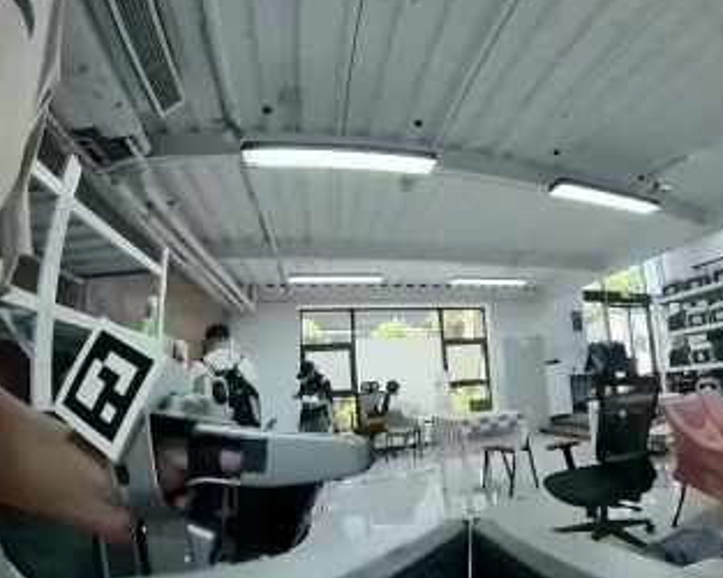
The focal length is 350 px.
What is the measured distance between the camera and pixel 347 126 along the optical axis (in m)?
2.50

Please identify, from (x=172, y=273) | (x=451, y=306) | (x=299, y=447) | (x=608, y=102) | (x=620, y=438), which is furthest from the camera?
(x=451, y=306)

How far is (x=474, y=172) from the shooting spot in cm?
259.0

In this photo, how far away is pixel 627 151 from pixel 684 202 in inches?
54.44

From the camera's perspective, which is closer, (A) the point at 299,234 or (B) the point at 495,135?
(B) the point at 495,135

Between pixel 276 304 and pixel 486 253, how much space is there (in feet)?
10.69

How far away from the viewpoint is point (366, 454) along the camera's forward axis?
0.21 meters

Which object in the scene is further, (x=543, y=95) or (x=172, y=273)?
(x=172, y=273)

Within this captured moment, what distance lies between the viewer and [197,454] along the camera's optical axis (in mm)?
205

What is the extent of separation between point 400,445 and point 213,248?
398.3 centimetres

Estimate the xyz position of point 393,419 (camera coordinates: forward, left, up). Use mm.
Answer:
(4768, -399, -1842)

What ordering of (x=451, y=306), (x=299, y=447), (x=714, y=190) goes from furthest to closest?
(x=451, y=306), (x=714, y=190), (x=299, y=447)

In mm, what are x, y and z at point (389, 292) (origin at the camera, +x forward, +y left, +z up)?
(5255, -400, -46)

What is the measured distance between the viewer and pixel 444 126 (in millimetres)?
2400

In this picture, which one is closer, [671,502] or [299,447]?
[299,447]

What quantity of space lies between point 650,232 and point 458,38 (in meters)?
3.62

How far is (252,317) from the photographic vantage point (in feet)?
18.49

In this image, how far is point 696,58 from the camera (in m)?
1.33

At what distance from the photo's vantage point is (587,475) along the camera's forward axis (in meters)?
1.54

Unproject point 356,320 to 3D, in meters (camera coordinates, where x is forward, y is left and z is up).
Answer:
(5.308, 0.077, -0.458)

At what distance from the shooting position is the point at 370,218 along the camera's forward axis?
3813mm

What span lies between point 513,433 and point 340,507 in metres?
1.81

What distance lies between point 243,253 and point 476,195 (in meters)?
2.68
